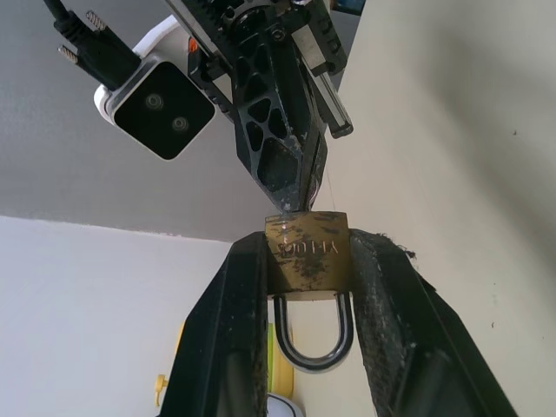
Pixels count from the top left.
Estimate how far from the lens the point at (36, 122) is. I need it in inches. 26.1 in from the camera.
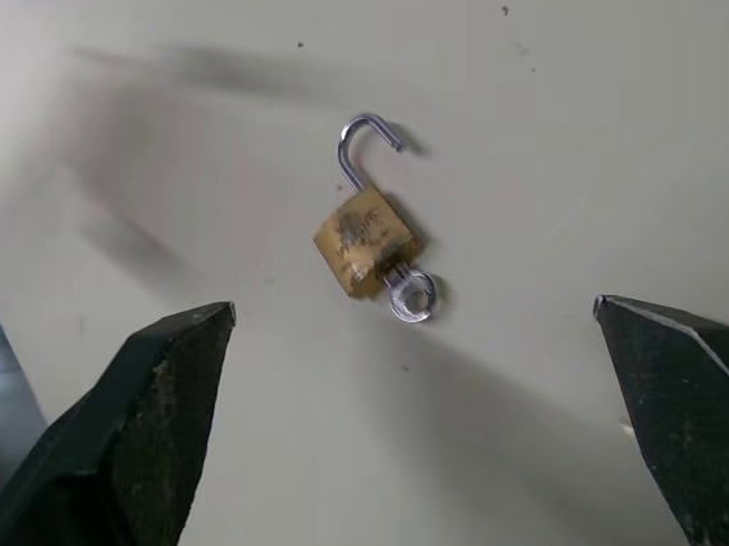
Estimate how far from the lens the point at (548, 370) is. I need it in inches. 4.3 in from the camera.
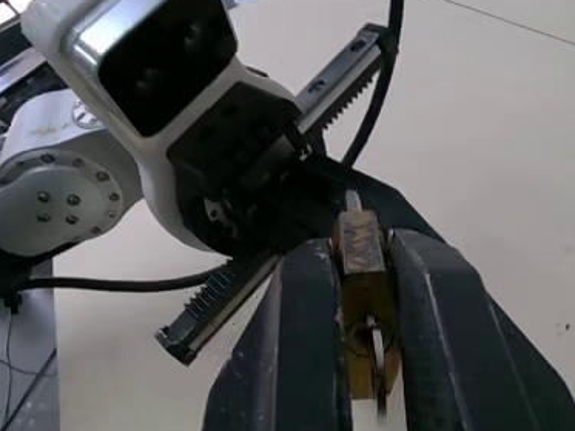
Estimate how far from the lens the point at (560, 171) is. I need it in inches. 11.8 in from the camera.
